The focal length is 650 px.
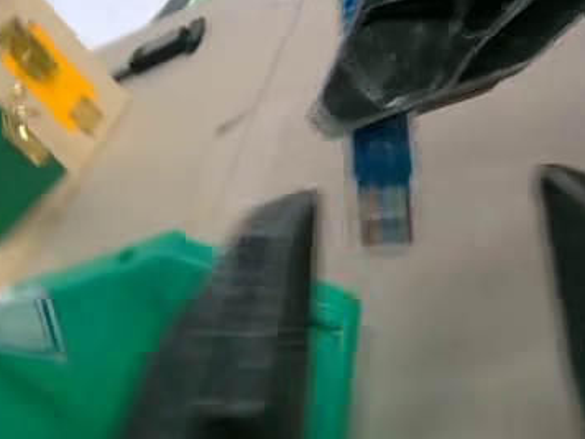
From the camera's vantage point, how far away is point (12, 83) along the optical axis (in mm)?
459

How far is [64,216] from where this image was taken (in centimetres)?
45.7

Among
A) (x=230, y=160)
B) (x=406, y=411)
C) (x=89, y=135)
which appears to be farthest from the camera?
(x=89, y=135)

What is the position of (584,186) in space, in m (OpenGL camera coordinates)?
(0.045, 0.005, -0.097)

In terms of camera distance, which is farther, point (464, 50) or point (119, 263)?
point (119, 263)

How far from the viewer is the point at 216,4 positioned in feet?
2.110

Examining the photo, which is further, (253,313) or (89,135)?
(89,135)

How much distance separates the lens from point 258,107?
0.415 meters

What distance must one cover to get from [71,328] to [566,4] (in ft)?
0.680

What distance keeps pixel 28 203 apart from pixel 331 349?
314 mm

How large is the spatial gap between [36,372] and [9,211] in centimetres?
19.9

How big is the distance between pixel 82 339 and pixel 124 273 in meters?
0.048

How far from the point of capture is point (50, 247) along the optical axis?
43.6 cm

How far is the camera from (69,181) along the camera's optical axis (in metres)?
0.483

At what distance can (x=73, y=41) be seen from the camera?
509 mm

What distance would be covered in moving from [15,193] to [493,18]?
0.411 metres

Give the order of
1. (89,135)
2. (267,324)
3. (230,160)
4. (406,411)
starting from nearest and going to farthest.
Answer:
(267,324)
(406,411)
(230,160)
(89,135)

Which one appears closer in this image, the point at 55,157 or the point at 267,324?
the point at 267,324

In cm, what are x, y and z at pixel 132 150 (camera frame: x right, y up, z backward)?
(-11.4, 5.0, -48.0)

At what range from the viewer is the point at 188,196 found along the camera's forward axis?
0.384 metres

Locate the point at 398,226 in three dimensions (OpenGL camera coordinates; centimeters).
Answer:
(1.7, -0.1, -10.3)

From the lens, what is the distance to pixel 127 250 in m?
0.216
